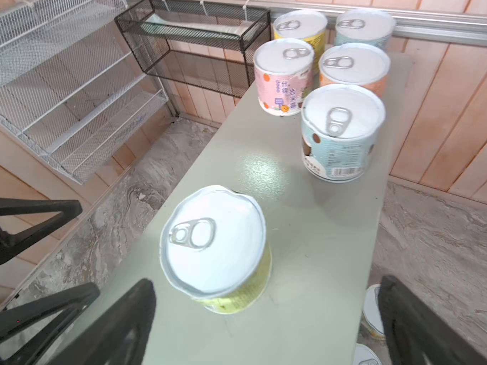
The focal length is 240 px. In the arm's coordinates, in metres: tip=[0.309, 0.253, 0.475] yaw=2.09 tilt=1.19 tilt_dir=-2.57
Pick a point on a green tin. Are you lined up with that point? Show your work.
Green tin: pixel (215, 248)
Going straight down, the gripper lands at: (280, 331)
Offset right in the image ≈ -0.038 m
Offset up in the image ≈ 0.039 m
Image right, in the arm's axes = (cos(yaw), sin(yaw)) = (cos(2.09), sin(2.09)) = (-0.496, 0.868)
Image up, in the arm's axes = (-sin(yaw), cos(yaw)) = (-0.868, -0.496)
Move = offset right × image right + offset up × image up = -0.038 × (-0.496, 0.868) + 0.039 × (-0.868, -0.496) = (-0.015, -0.052) m
Target = tip + move = (0.309, 0.253) + (-0.015, -0.052) = (0.294, 0.201) m
Distance to move = √((-0.015)² + (-0.052)²) = 0.054 m
Lined up (within 0.02 m)? 0.054 ≥ 0.02, so no
